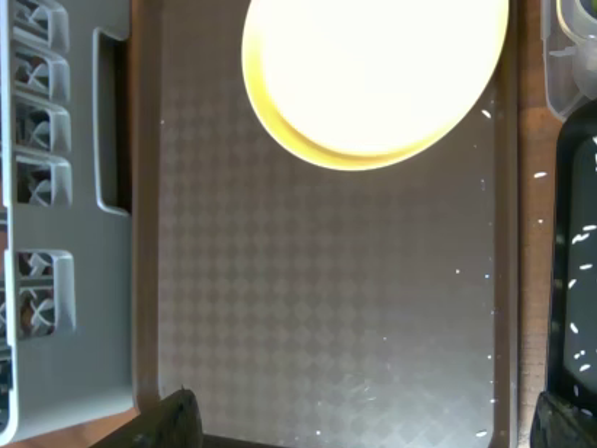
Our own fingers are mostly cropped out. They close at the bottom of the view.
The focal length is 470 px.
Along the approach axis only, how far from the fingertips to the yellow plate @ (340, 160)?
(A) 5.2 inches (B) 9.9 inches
B
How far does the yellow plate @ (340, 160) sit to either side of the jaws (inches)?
0.6 inches left
